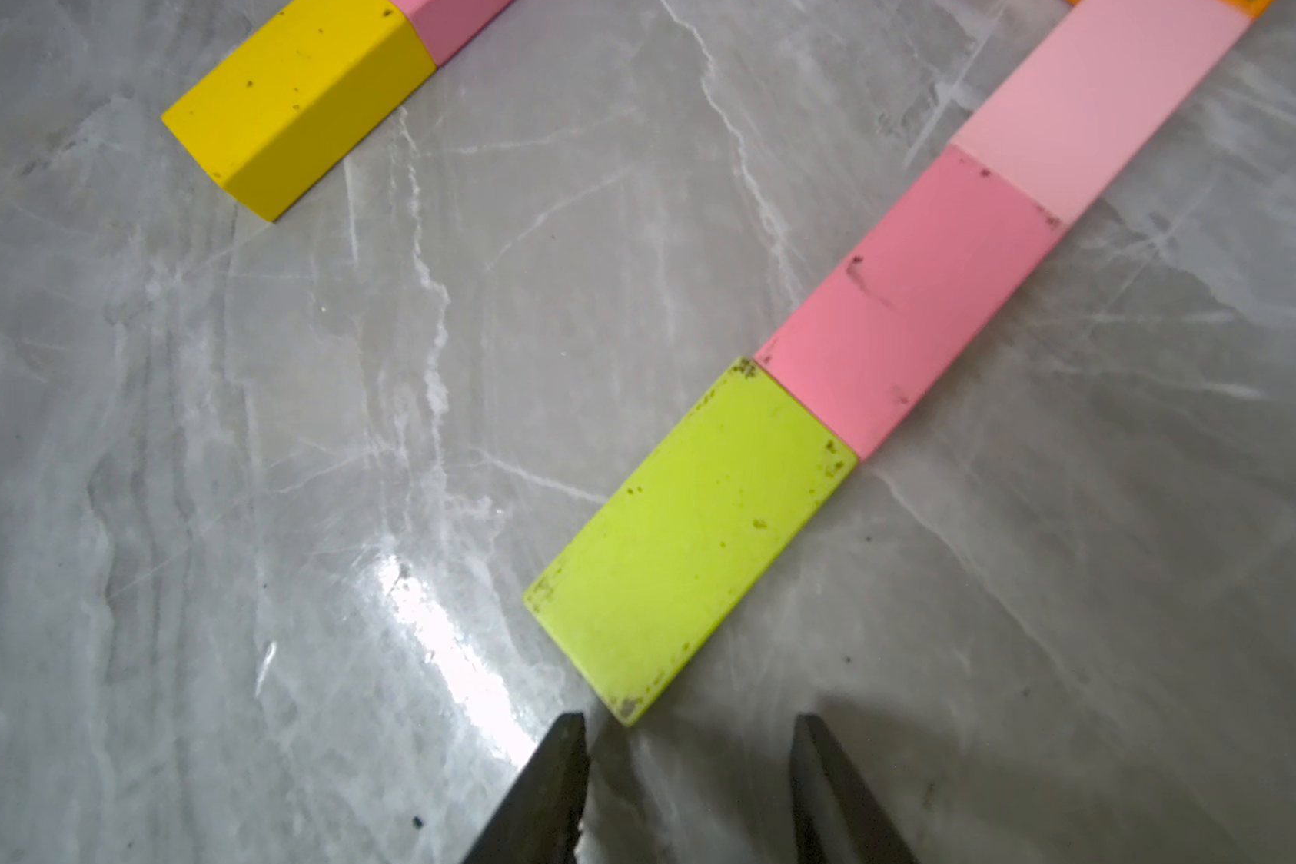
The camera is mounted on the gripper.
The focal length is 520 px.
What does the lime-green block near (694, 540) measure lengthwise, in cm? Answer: Approx. 6 cm
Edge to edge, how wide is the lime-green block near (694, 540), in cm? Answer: Approx. 3 cm
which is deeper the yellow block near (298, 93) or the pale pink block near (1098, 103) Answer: The yellow block
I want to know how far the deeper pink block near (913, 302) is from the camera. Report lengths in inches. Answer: Approx. 4 in
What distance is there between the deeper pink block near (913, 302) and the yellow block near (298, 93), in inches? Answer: Approx. 6 in
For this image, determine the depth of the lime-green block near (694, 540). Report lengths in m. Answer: Approx. 0.09 m
